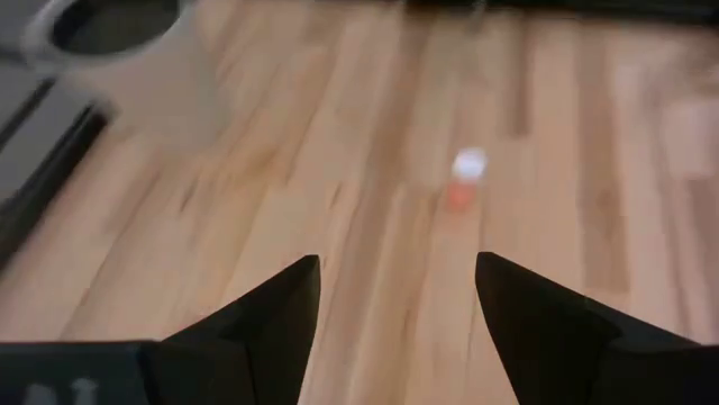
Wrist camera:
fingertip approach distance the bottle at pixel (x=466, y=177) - 22.0 cm
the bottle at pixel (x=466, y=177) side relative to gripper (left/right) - right
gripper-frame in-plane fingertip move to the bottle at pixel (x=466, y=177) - right: 8.3 cm, down: 3.2 cm
